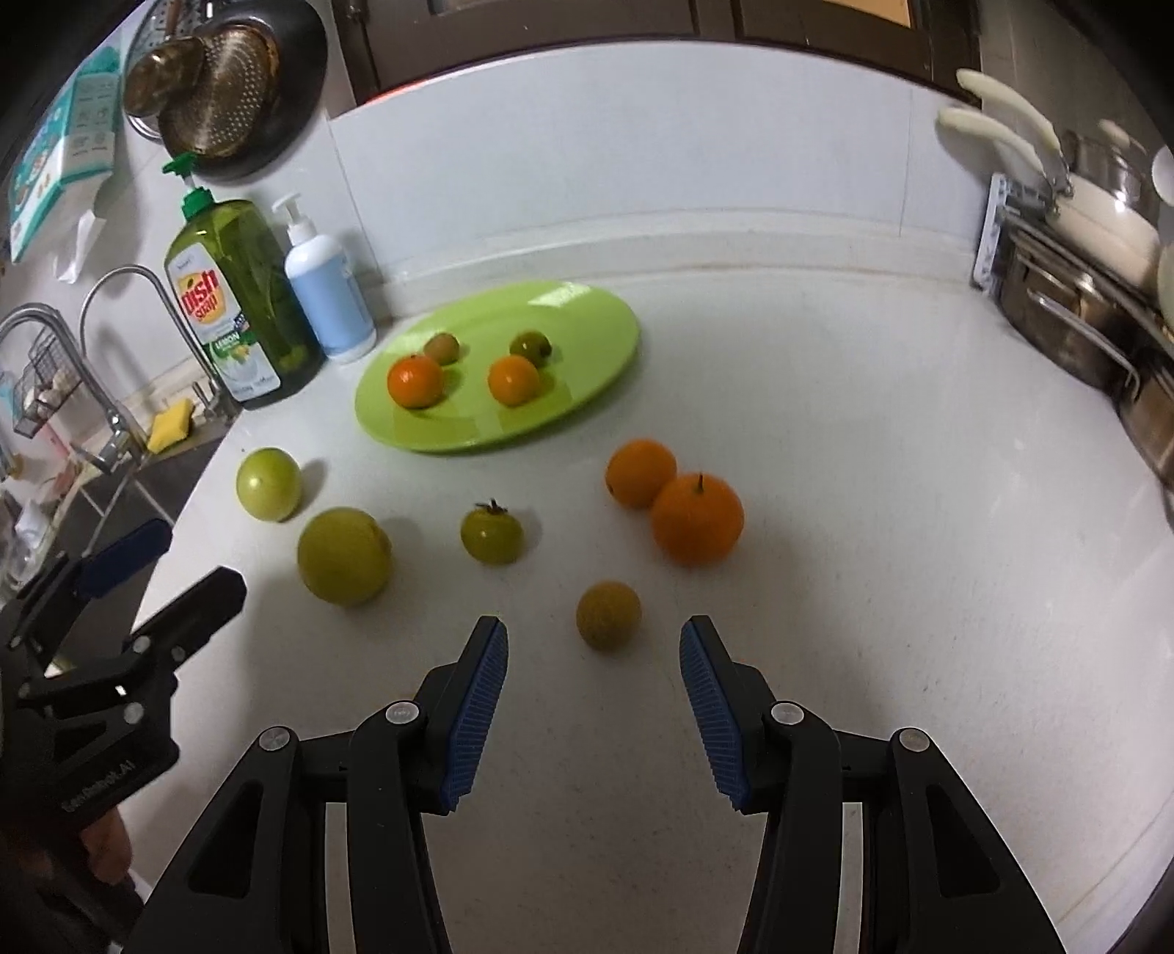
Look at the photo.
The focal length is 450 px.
Measured against the green bottle, the green plate near (593, 332) falls to the right in the image.
Moving the orange near (642, 465) over to the green bottle requires a horizontal shift in the frame to the left.
The horizontal direction the small rough fruit near (609, 607) must move in the image to reach the green bottle is left.
Toward the green bottle, the small rough fruit near (609, 607) must move in the image in this vertical direction: up.
In image terms, the vertical direction the green plate near (593, 332) must move to reach the small rough fruit near (609, 607) is down.
